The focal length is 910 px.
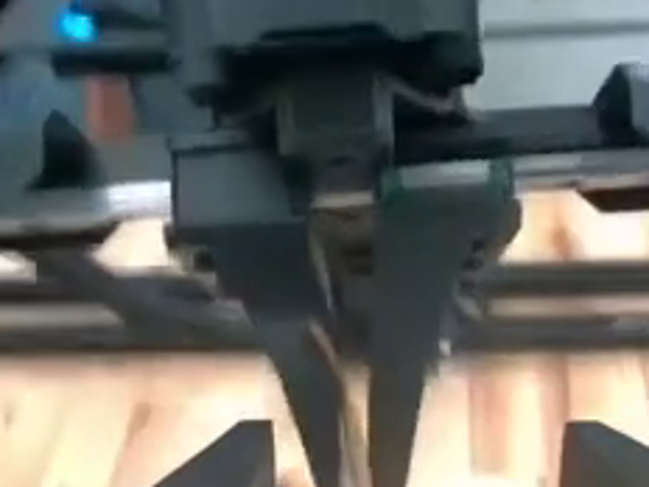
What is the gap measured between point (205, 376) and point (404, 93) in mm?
485

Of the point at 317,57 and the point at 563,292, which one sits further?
the point at 563,292

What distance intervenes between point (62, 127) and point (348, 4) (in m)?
0.08

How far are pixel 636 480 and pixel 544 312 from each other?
0.57 metres

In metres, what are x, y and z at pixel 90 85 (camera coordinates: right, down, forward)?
(-0.249, -0.168, 0.989)

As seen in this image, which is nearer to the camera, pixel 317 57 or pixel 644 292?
pixel 317 57

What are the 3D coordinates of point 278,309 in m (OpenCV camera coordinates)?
(-0.009, 0.014, 0.190)

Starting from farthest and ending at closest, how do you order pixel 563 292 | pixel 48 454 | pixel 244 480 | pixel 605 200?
pixel 563 292
pixel 48 454
pixel 605 200
pixel 244 480

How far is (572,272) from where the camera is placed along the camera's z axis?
0.66m

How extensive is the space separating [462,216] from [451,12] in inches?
1.87

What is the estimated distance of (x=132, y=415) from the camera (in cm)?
62.1

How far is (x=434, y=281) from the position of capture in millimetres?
187

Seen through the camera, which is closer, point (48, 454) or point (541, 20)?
point (48, 454)

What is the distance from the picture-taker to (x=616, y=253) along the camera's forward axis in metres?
0.69

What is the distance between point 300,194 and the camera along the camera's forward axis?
0.630ft

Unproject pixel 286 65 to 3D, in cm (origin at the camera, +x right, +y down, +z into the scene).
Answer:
(-0.7, -3.4, 17.6)

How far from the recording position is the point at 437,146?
195mm

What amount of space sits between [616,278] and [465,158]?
1.605 feet

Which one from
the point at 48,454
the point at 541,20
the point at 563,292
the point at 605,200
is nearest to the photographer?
the point at 605,200

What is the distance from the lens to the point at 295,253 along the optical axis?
7.25 inches

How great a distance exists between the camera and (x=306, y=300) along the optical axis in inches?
7.42

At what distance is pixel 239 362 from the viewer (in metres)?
0.65

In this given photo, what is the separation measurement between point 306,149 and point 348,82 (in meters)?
0.01
